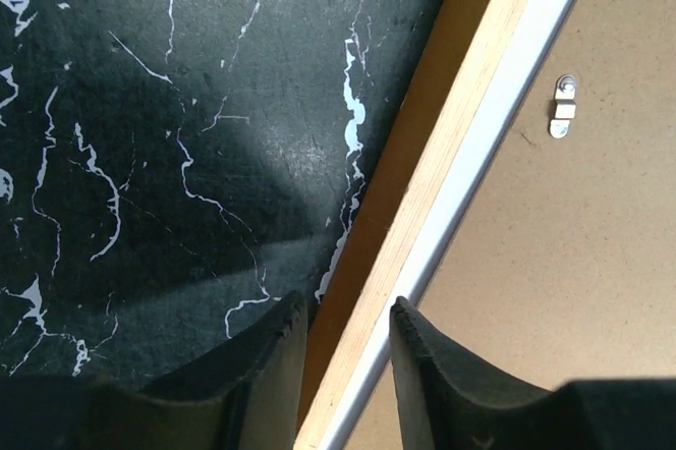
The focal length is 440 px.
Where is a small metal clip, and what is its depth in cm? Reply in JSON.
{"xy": [566, 83], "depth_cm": 16.9}
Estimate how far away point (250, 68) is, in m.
0.123
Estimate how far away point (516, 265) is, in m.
0.203
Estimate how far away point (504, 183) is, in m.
0.180
